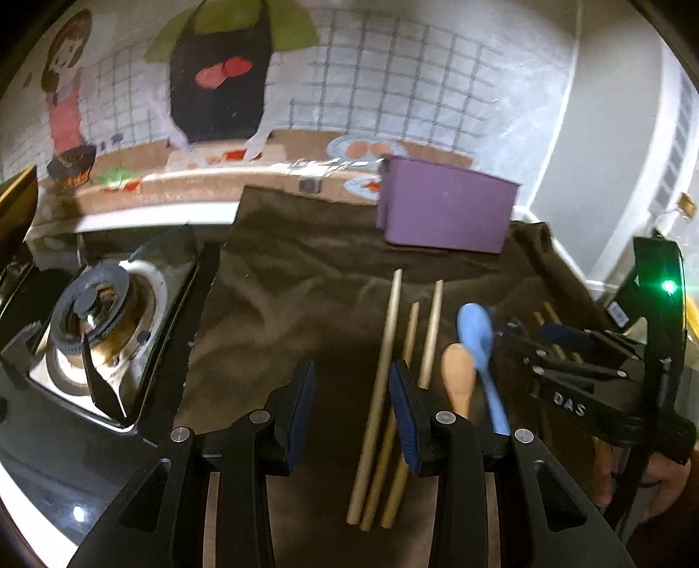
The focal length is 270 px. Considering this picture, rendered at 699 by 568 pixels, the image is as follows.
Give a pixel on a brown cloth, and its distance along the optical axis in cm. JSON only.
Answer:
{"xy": [306, 271], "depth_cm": 26.5}

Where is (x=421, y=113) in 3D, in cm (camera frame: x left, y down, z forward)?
(-10.2, -25.8, 31.0)

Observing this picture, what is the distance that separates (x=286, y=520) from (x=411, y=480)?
8.7 centimetres

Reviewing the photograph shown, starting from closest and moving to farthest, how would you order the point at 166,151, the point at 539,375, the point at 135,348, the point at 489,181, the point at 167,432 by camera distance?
the point at 539,375
the point at 167,432
the point at 135,348
the point at 489,181
the point at 166,151

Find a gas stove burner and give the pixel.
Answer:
(96,315)

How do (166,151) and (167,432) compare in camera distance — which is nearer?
(167,432)

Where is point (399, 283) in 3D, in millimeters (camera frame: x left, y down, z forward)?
(-51, -12, 274)

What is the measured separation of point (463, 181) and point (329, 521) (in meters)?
0.349

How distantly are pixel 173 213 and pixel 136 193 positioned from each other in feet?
0.371

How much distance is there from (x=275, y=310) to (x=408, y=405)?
0.168 m

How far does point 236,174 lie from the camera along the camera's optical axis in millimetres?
354

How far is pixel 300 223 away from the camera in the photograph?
1.078 ft

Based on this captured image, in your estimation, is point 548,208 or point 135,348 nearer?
point 135,348

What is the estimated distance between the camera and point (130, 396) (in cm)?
14.4

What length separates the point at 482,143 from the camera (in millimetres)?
335

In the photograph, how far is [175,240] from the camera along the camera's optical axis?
0.230 metres

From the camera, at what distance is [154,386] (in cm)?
16.4

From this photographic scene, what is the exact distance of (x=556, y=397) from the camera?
0.354 feet

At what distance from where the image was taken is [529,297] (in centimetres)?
29.5
